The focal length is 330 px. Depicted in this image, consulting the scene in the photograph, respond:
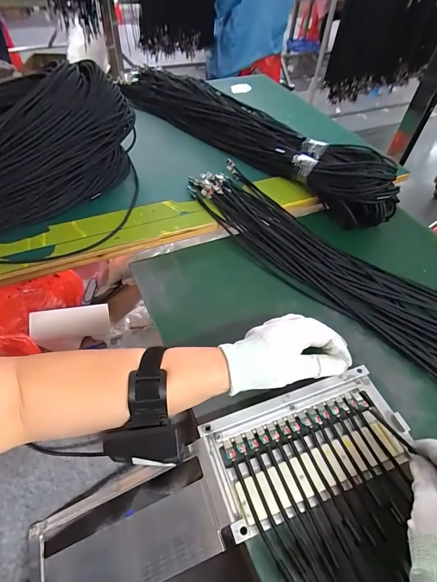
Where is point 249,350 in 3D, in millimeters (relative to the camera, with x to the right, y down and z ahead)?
(31, 61, 337)

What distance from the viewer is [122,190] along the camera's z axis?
0.574 metres

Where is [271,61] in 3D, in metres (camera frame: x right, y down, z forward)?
(0.346, -1.505, 2.153)

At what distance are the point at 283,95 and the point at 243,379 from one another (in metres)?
0.746

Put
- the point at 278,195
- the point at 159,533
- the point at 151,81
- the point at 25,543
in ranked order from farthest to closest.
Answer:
the point at 151,81, the point at 278,195, the point at 25,543, the point at 159,533

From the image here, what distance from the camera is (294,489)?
0.304 metres

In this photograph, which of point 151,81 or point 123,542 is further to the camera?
point 151,81

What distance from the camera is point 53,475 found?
13.15 inches

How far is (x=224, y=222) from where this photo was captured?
0.540 m

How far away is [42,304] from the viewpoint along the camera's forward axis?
2.512 feet

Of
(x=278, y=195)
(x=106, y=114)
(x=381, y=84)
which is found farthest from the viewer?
(x=381, y=84)

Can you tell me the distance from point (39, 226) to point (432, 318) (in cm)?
57.6

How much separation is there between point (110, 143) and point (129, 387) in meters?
0.379

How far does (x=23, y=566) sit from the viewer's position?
12.98 inches

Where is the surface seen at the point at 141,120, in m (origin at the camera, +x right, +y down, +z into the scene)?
(-0.172, -0.381, 0.733)

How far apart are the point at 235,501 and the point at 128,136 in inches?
20.54

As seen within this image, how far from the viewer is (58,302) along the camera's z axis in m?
0.787

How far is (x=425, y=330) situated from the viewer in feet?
1.385

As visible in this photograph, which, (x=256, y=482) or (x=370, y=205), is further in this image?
(x=370, y=205)

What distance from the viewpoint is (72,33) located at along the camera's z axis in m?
1.817

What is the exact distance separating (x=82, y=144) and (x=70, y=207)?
0.098m

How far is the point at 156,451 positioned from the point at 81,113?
0.441 meters

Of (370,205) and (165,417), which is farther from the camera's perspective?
(370,205)
